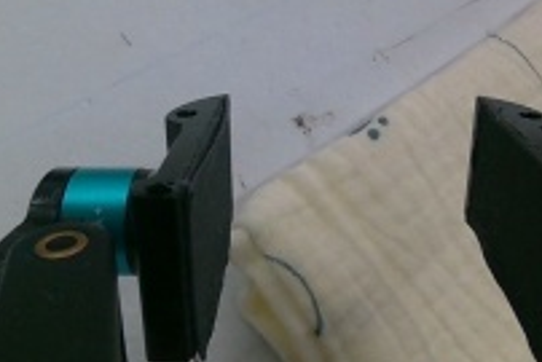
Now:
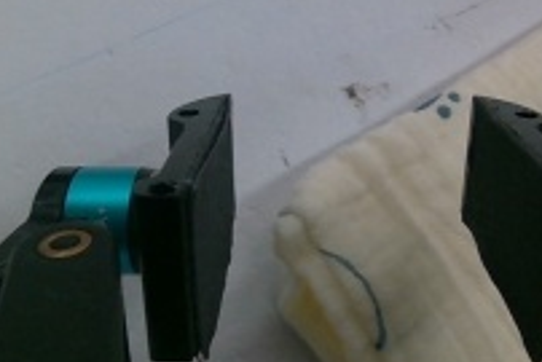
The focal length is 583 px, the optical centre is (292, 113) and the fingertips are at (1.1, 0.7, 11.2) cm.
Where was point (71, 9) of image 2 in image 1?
[54, 66]
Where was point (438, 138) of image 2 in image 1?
[369, 157]
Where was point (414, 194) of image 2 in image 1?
[348, 205]
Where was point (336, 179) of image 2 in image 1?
[278, 197]
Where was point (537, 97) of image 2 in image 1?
[457, 115]
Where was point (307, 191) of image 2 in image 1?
[252, 208]
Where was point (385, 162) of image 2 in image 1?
[321, 180]
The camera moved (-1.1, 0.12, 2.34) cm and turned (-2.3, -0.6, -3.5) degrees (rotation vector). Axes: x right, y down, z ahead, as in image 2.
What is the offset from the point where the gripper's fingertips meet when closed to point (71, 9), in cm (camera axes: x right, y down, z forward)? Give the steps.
Match in image 1: (54, 66)
Lens distortion: small
With the camera's turn undone = (54, 66) rotated by (2.3, 0.6, 3.5) degrees = (64, 28)
Parallax in y = 28 − 9 = 19 px
Pixels from centre = 28 − 113 = -85 px
Depth = (focal length × move down − pixels from centre × move ahead) ÷ parallax = (583 × 0.12 − (-85) × 2.34) ÷ 19 = (69.96 − (-198.9)) ÷ 19 = 268.86 ÷ 19 = 14.2 cm
Right of the camera = (x − centre x) × depth ÷ focal length = (71 − 292) × 14.2 ÷ 583 = -5.4 cm
Down from the camera = (y − centre y) × depth ÷ focal length = (9 − 113) × 14.2 ÷ 583 = -2.5 cm
From the fingertips = (right, down, depth) − fingertips = (-5.4, -2.5, 14.2) − (1.1, 0.7, 11.2) = (-6.5, -3.2, 3.0) cm
Is that point where the fingertips would close? no
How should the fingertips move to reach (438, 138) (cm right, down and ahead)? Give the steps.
Match in image 1: (369, 157)
Lens distortion: small
With the camera's turn undone = (369, 157) rotated by (2.3, 0.6, 3.5) degrees = (373, 138)
Parallax in x = 373 − 438 = -65 px
Pixels from centre = 373 − 292 = 81 px
Depth = (focal length × move right − pixels from centre × move ahead) ÷ parallax = (583 × (-1.1) − 81 × 2.34) ÷ (-65) = (-641.3 − 189.54) ÷ (-65) = -830.84 ÷ (-65) = 12.8 cm
Right of the camera = (x − centre x) × depth ÷ focal length = (438 − 292) × 12.8 ÷ 583 = 3.2 cm
Down from the camera = (y − centre y) × depth ÷ focal length = (138 − 113) × 12.8 ÷ 583 = 0.5 cm
From the fingertips = (right, down, depth) − fingertips = (3.2, 0.5, 12.8) − (1.1, 0.7, 11.2) = (2.1, -0.2, 1.6) cm
Is that point where the fingertips would close? no
